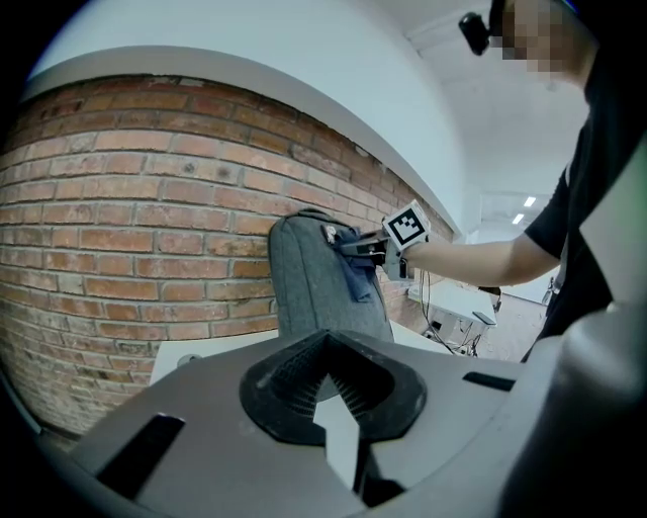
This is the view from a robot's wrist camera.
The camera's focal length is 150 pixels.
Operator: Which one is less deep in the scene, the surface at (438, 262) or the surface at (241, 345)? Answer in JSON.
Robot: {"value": "surface at (438, 262)"}
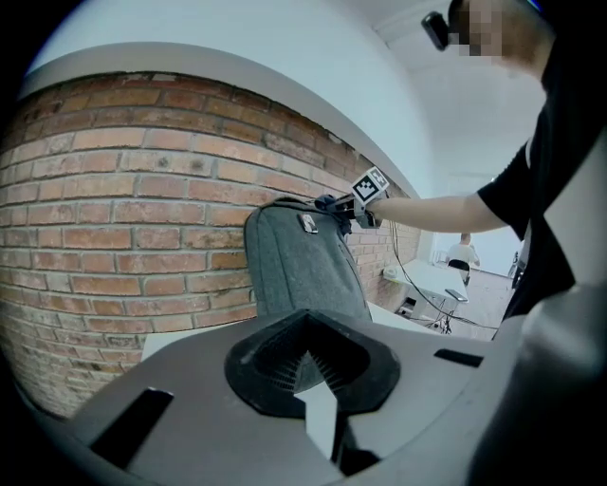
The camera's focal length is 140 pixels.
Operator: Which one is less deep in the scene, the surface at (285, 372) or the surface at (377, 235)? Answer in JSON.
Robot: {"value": "surface at (285, 372)"}
